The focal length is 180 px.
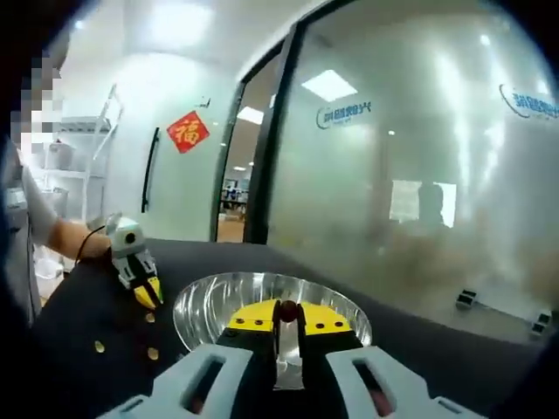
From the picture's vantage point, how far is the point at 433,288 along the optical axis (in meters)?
0.306

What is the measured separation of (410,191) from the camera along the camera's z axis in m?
0.380

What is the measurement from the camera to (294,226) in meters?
0.738

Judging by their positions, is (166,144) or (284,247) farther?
(166,144)

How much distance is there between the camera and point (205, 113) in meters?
1.573

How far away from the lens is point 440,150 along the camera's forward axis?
0.311 meters

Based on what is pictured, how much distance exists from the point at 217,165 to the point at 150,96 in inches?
46.59

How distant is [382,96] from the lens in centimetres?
42.4

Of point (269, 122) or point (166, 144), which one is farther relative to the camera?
point (166, 144)

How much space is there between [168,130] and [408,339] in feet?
7.060

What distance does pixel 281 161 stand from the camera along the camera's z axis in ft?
2.785

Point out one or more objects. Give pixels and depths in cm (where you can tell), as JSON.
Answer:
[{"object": "red candy", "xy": [286, 307], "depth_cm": 10.5}, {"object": "open steel bowl", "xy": [203, 307]}]

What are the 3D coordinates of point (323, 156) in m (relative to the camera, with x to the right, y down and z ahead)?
(0.126, -0.202, 0.623)

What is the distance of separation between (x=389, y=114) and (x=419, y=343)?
1.831ft

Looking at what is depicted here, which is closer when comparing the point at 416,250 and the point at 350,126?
the point at 416,250

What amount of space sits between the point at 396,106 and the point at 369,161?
19.7 centimetres

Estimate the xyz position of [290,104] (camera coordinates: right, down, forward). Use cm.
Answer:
(1.2, -55.8, 82.2)

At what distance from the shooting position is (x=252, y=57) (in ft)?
4.736
